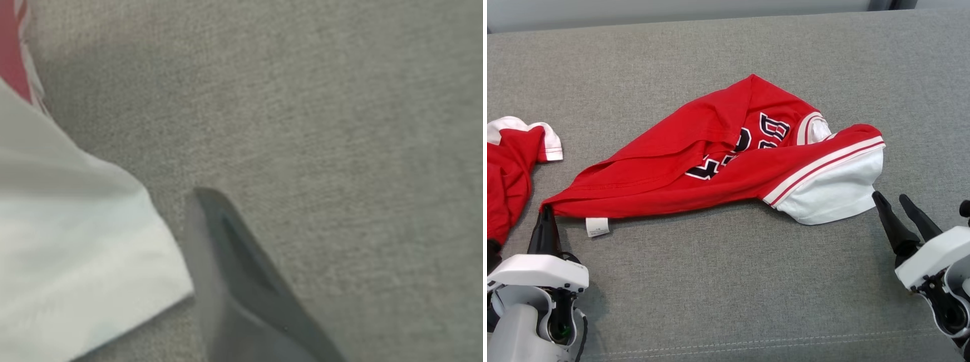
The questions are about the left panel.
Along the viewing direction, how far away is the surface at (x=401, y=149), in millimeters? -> 155 millimeters.
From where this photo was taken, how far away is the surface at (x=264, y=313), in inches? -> 3 inches.
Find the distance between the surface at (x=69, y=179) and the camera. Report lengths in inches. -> 5 inches.
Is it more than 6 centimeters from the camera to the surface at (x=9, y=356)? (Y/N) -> Y.
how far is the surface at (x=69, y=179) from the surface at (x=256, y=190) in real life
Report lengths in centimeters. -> 5 centimeters.
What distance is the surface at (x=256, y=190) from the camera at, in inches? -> 6 inches.
